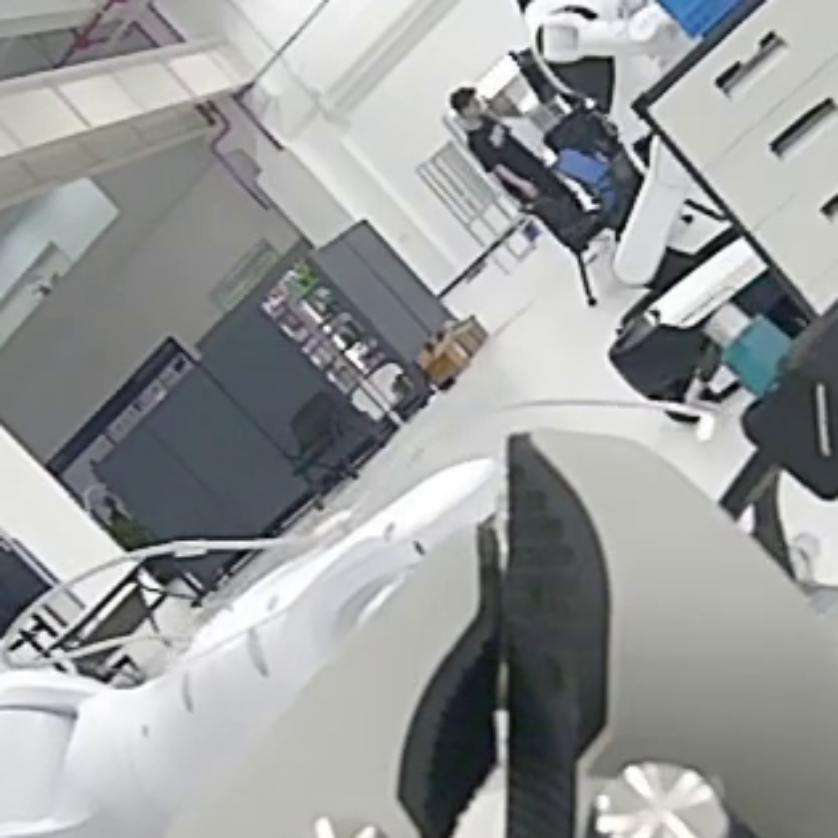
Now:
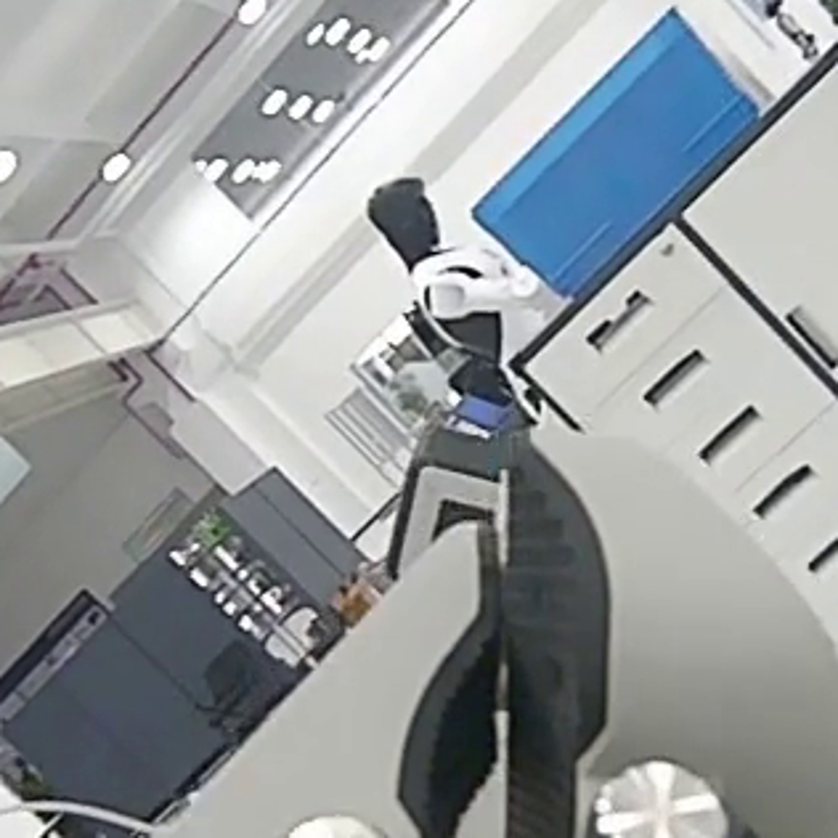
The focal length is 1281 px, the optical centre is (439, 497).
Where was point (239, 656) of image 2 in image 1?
[325, 407]
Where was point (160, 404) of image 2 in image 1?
[248, 151]
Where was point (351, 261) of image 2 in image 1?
[450, 2]
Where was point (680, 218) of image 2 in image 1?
out of view
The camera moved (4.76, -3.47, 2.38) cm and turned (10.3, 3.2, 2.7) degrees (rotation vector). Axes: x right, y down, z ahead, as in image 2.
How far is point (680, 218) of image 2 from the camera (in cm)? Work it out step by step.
Match in image 1: out of view, so can't triangulate
Depth ≈ 213.2 cm
